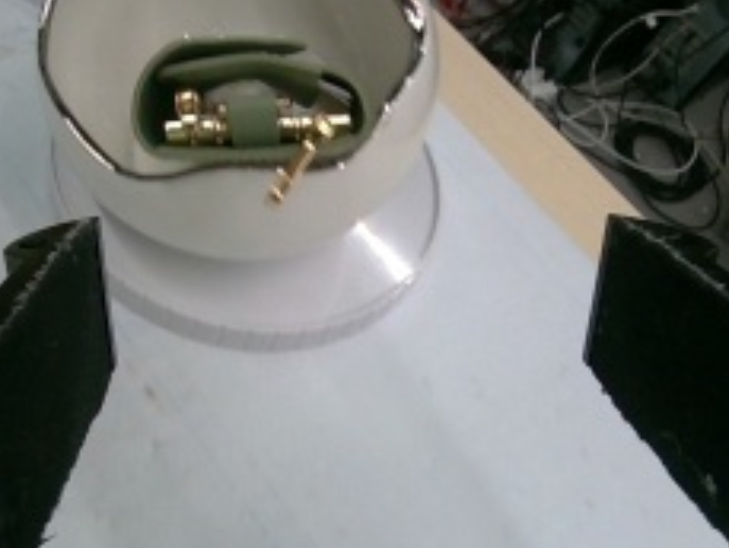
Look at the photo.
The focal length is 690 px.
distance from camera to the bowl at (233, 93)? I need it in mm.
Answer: around 182 mm
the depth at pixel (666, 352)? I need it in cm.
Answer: around 9.8 cm
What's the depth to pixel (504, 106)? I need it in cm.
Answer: around 41.4 cm
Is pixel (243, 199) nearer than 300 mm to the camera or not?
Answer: yep
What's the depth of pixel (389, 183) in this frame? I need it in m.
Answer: around 0.225 m
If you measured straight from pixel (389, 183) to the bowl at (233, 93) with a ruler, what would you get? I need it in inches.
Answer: around 2.5 in
